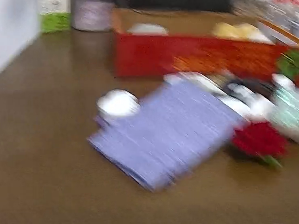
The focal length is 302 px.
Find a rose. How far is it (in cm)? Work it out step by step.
Location: (260, 140)
Opposite edges: (234, 129), (286, 151)
Size in the image = sqrt((286 - 234)^2 + (151 - 129)^2) = 56 px
True size ≈ 5.5 cm
Depth = focal length * true size / size in the image = 302 * 5.5 / 56 = 29.7 cm
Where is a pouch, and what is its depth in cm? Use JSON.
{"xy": [167, 134], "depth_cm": 30.2}
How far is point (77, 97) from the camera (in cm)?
38.7
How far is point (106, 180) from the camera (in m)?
0.263
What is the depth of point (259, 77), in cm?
47.1
